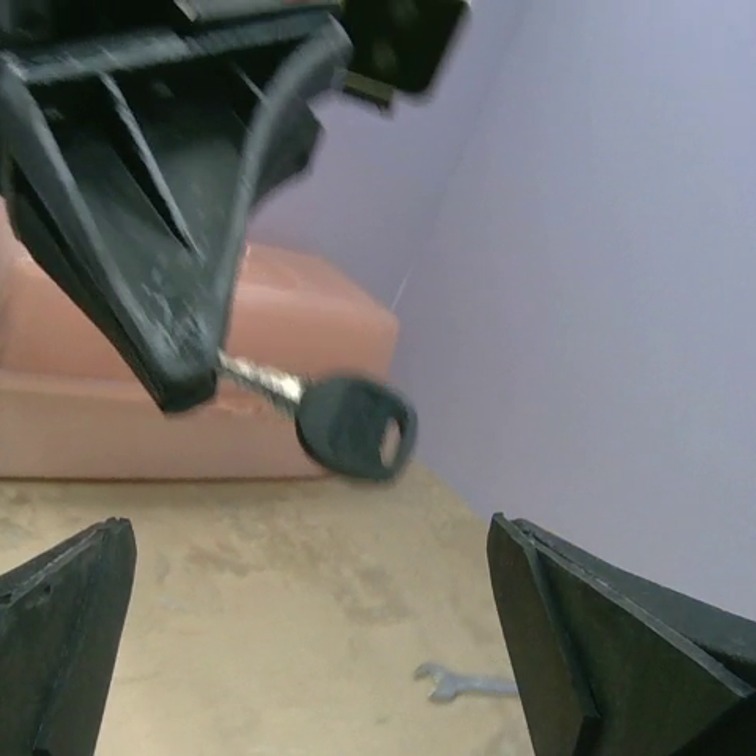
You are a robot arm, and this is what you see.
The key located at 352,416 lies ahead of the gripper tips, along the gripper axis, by 0.9 in.
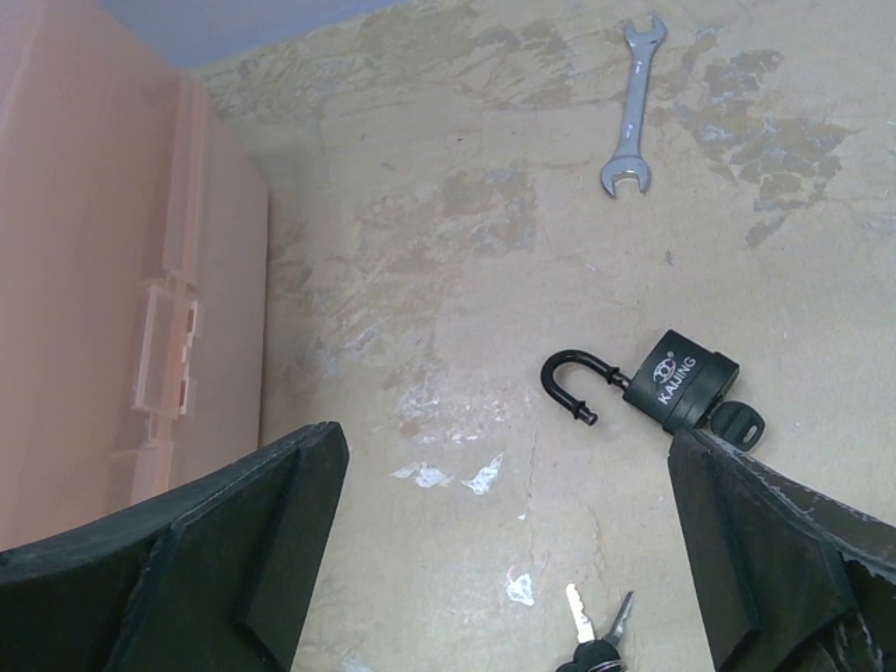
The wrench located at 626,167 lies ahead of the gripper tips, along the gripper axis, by 12.1 in.
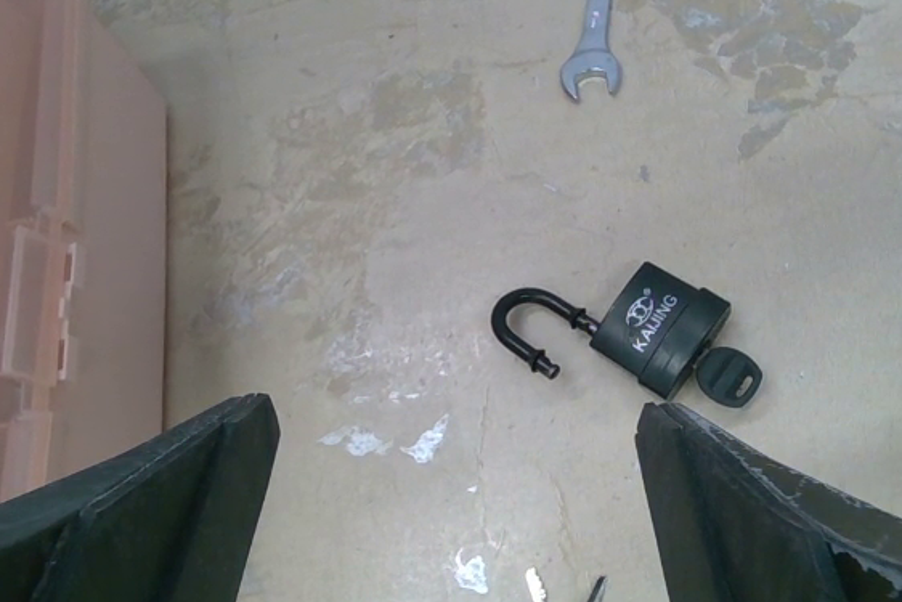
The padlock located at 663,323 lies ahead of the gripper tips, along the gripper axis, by 5.2 in.
